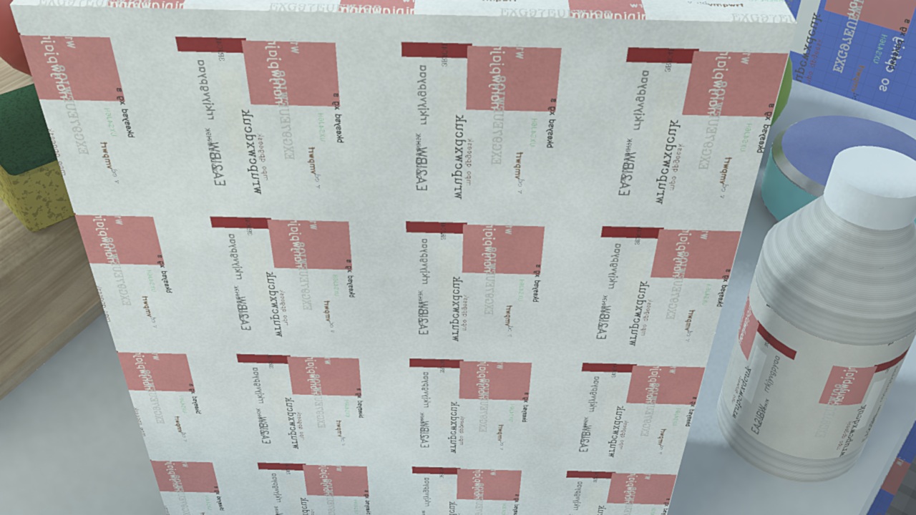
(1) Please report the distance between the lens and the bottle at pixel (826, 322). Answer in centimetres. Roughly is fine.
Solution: 32
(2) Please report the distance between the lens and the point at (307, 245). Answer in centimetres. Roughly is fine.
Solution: 25
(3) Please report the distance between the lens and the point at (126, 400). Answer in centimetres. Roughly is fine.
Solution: 40
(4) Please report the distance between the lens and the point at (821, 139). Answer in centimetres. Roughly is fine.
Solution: 50
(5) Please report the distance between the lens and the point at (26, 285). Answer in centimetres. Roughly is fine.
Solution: 44
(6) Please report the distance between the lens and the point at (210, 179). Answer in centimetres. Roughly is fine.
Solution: 24
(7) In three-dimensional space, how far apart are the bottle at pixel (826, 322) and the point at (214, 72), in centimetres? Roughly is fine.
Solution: 22
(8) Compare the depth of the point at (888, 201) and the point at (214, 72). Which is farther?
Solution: point at (888, 201)
